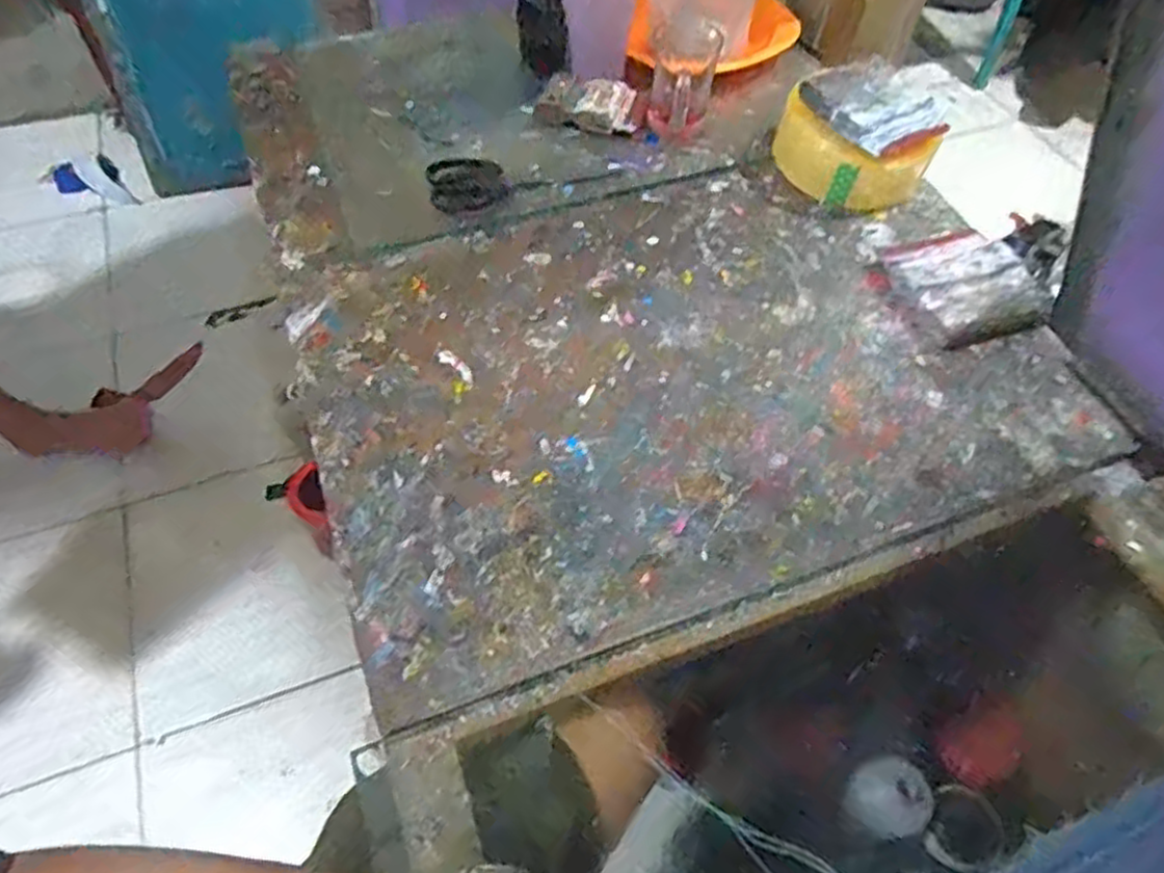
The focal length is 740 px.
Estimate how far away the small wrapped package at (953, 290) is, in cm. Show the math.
Opposite edges: (893, 305), (1029, 270)
True size ≈ 12.6 cm
Apparent size = √((1029 − 893)² + (305 − 270)²) = 140 px
Distance = focal length × true size ÷ apparent size = 740 × 12.6 ÷ 140 = 66.6 cm
